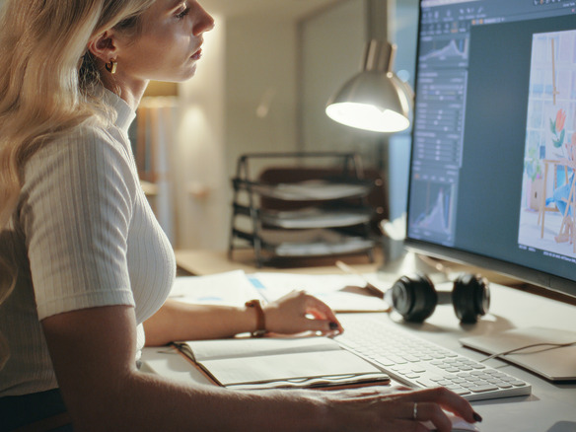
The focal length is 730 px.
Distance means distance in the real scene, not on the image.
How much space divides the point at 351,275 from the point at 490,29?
75 centimetres

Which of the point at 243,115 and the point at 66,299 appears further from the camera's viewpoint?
the point at 243,115

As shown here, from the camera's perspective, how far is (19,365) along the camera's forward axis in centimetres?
87

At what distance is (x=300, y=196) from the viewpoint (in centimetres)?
201

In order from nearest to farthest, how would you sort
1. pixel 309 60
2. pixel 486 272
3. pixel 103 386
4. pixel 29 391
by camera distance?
pixel 103 386 < pixel 29 391 < pixel 486 272 < pixel 309 60

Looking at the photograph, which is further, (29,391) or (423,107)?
(423,107)

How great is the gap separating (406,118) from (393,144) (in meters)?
2.02

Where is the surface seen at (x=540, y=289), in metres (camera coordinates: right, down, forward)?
(0.57, 0.17, 1.62)

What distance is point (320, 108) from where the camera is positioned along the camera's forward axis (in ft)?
14.2

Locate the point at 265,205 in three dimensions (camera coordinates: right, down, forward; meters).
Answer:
(-0.08, -0.04, 2.65)

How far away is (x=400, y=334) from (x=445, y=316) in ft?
0.68

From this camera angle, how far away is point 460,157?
1.21m

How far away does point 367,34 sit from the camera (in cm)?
320

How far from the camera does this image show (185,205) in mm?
5309

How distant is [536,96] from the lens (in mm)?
1030

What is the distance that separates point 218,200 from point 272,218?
2539mm

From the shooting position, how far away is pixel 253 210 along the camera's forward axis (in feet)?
6.74

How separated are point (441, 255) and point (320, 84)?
3144 mm

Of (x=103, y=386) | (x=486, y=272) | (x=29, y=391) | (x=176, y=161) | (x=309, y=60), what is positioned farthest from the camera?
(x=176, y=161)

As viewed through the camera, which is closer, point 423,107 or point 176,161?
point 423,107

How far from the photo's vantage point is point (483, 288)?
4.06 feet

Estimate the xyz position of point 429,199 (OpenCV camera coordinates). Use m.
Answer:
(0.25, -0.03, 1.29)

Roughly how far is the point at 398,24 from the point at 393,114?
1888mm
